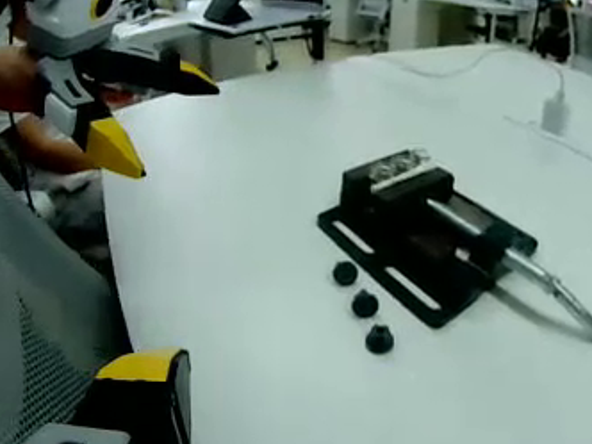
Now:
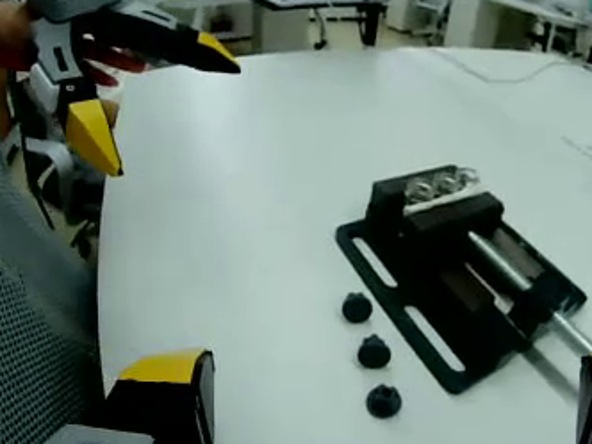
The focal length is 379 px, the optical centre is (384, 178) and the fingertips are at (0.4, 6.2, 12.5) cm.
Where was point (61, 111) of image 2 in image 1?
[80, 130]
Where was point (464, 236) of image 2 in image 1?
[424, 203]
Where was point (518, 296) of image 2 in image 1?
[472, 243]
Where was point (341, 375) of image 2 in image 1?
[339, 325]
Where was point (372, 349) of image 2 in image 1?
[363, 300]
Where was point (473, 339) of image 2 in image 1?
[443, 282]
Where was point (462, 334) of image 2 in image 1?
[433, 280]
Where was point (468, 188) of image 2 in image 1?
[421, 165]
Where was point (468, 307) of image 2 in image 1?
[434, 257]
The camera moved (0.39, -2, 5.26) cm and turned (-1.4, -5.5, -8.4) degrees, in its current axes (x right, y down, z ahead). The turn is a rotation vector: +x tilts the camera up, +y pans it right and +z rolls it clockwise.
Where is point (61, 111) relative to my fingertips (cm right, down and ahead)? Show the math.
In image 1: (80, 130)
Lens distortion: too large to triangulate
Depth by eye ≈ 13.3 cm
Right of the camera ≈ -15.8 cm
Down from the camera ≈ -3.3 cm
Offset = (right, down, depth) - fingertips = (-15.8, -3.3, 13.3) - (0.4, 6.2, 12.5) = (-16.2, -9.5, 0.8) cm
Is that point where the fingertips would close? no
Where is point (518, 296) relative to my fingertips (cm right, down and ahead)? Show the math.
In image 1: (472, 243)
Lens distortion: too large to triangulate
Depth by eye ≈ 21.0 cm
Right of the camera ≈ 8.0 cm
Down from the camera ≈ 7.1 cm
Offset = (right, down, depth) - fingertips = (8.0, 7.1, 21.0) - (0.4, 6.2, 12.5) = (7.6, 0.9, 8.5) cm
Is that point where the fingertips would close? no
